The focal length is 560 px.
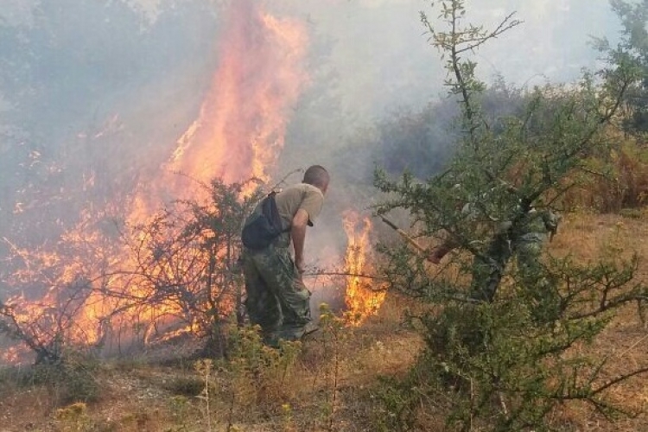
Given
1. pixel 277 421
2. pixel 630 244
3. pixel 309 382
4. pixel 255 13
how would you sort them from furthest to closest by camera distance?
1. pixel 255 13
2. pixel 630 244
3. pixel 309 382
4. pixel 277 421

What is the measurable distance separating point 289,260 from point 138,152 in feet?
20.5

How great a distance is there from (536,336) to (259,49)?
29.1ft

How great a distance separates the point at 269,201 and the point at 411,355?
1.75 m

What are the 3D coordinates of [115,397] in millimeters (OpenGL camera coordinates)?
(-1620, -1412, -4383)

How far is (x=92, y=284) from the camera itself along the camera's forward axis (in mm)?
8133

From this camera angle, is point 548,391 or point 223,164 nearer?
point 548,391

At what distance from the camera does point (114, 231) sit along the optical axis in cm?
891

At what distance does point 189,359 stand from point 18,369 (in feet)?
4.95

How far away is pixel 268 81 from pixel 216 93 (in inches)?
37.8

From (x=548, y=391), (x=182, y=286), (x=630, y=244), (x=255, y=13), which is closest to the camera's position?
(x=548, y=391)

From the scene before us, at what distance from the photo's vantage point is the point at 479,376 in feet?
8.36

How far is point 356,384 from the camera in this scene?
4004mm

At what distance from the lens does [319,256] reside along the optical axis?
9.52 meters

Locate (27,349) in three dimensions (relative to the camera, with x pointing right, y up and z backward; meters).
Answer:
(-3.98, -1.79, -7.58)

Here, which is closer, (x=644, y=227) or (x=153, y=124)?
(x=644, y=227)

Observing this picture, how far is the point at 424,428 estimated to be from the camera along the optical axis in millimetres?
2988

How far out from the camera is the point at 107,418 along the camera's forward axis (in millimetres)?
3891

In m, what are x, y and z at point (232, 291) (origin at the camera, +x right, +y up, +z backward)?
(-0.91, -0.75, -5.63)

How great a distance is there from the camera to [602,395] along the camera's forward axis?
3.26 metres

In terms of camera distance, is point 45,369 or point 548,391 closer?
point 548,391

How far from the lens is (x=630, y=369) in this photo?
11.9ft

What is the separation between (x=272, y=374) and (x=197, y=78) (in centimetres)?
852
